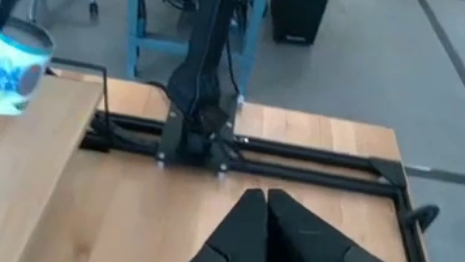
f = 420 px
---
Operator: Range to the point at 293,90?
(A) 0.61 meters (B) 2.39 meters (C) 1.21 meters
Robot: (B)
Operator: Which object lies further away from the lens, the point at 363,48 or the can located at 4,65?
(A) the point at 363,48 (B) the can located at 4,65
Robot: (A)
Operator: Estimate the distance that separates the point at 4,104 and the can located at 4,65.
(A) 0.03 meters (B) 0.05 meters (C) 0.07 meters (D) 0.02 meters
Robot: (B)
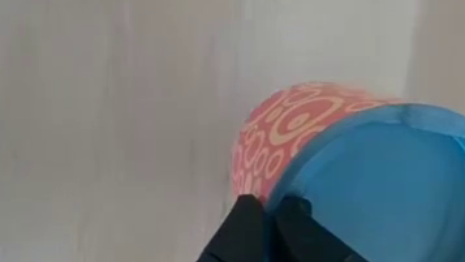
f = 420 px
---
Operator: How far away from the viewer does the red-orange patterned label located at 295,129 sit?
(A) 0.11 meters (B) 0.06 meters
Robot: (A)
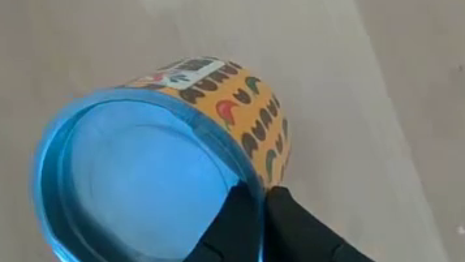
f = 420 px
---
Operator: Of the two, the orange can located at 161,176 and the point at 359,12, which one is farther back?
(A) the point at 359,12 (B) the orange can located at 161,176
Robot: (A)
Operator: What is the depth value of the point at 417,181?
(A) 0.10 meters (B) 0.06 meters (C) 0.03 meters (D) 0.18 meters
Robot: (D)
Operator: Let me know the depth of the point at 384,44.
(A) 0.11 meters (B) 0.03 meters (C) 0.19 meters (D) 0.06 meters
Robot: (C)
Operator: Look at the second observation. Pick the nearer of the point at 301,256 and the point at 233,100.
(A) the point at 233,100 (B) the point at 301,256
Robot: (B)
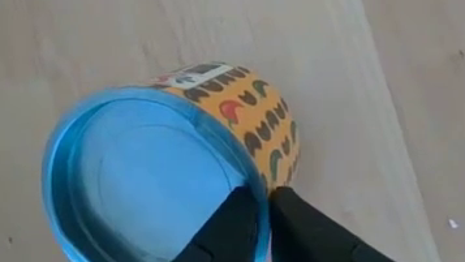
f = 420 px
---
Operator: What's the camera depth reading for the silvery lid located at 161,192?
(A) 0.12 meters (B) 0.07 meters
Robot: (A)
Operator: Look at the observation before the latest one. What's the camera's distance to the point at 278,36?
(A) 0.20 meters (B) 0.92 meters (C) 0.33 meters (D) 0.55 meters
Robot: (A)
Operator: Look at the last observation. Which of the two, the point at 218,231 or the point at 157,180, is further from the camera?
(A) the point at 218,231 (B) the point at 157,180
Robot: (B)
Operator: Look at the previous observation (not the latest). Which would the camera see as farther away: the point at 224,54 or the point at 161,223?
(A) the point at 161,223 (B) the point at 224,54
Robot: (B)
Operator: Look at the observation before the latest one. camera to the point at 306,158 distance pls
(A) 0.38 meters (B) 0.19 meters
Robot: (B)
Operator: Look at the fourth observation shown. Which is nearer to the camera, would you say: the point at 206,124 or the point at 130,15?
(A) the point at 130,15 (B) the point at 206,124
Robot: (B)
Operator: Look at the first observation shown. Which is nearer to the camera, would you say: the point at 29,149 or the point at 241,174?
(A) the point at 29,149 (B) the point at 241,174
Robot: (A)
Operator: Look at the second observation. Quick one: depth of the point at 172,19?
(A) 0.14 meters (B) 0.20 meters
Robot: (B)
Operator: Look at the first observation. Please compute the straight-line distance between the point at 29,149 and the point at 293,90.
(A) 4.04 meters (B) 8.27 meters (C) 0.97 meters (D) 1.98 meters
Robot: (D)
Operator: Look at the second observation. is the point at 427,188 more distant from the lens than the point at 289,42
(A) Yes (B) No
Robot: (B)
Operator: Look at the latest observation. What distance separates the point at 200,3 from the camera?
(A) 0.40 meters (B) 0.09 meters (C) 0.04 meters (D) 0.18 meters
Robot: (D)
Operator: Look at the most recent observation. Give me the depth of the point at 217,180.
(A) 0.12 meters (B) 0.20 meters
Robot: (A)
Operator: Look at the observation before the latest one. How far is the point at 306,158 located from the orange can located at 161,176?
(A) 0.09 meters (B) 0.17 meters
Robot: (A)
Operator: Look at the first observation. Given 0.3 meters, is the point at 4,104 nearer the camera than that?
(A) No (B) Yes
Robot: (A)
